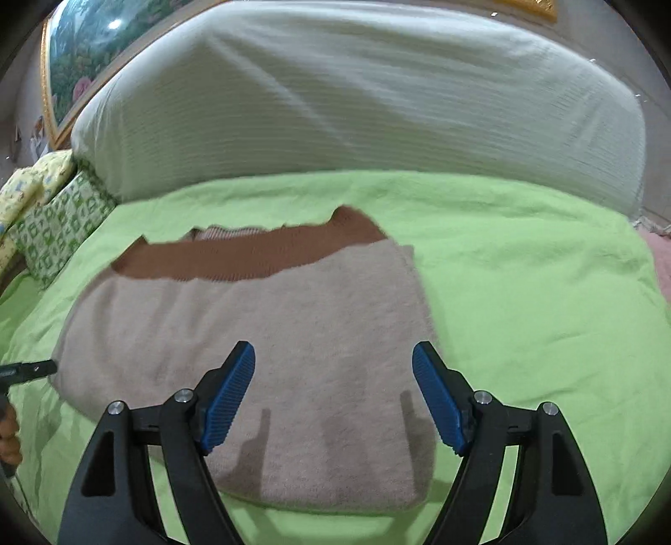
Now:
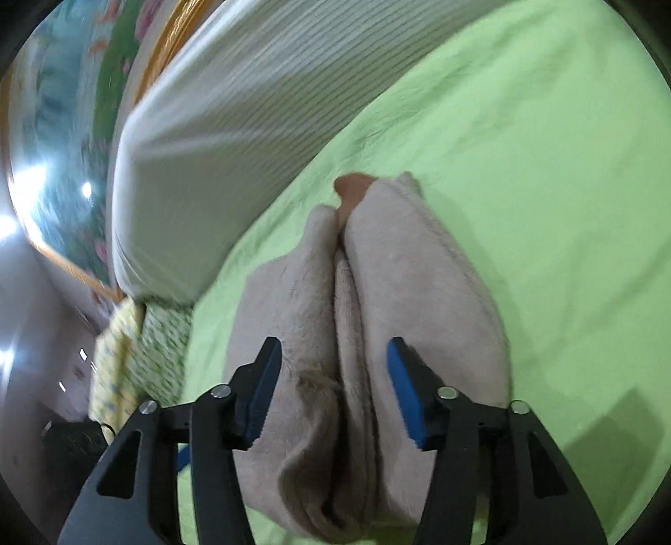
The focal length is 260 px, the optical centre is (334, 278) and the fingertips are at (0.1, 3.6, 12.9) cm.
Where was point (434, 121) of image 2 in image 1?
[447, 223]
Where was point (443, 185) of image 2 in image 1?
[432, 274]
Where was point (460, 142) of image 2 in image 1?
[458, 253]
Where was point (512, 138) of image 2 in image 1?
[494, 277]
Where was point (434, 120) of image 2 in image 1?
[447, 222]
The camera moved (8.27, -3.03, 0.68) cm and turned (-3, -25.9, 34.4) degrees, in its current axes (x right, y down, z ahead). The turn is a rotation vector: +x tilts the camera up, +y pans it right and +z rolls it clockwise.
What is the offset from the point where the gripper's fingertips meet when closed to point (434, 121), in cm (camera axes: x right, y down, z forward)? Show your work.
Match in image 1: (447, 223)
Lens distortion: too large to triangulate
Depth: about 18.9 cm
Right of the camera: about 9.0 cm
Down from the camera: about -14.0 cm
Offset = (right, down, depth) - fingertips = (9.0, -14.0, 18.9) - (0.1, 3.6, 12.9) = (8.9, -17.6, 6.0) cm
Would closing now pinch that exact spot? no
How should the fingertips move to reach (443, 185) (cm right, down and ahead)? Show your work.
Match in image 1: (432, 274)
Lens distortion: large, but it has little effect on this depth
Corrected for the turn = (432, 274) rotated by (3, 25.9, -34.4) degrees = (566, 141)
Shift in x = 566 - 443 = 123 px
Pixels from centre = 566 - 334 = 232 px
Depth = (focal length * move right - pixels from centre * move ahead) / shift = (260 * 8.27 - 232 * 0.68) / 123 = (2150.2 - 157.76) / 123 = 1992.44 / 123 = 16.2 cm
Right of the camera: about 7.6 cm
Down from the camera: about -6.4 cm
Offset = (right, down, depth) - fingertips = (7.6, -6.4, 16.2) - (0.1, 3.6, 12.9) = (7.5, -10.0, 3.3) cm
Would closing now pinch that exact spot? no
